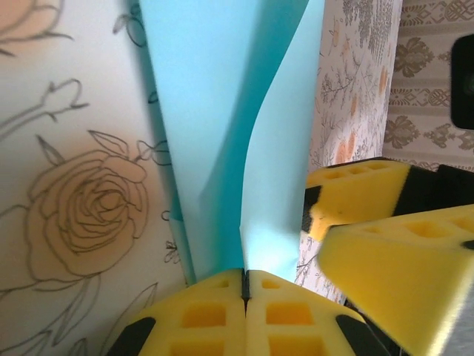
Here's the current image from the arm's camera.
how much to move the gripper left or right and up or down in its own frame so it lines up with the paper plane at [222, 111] Aligning the claw with the paper plane at [222, 111] in the gripper frame takes 0.6 centimetres to the left and 5.4 centimetres up.
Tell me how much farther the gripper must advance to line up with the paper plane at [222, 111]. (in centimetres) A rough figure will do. Depth-wise, along the approach, the paper plane at [222, 111] lies in front of the fingers by 1 centimetre.
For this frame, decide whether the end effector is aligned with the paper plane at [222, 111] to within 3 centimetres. nope
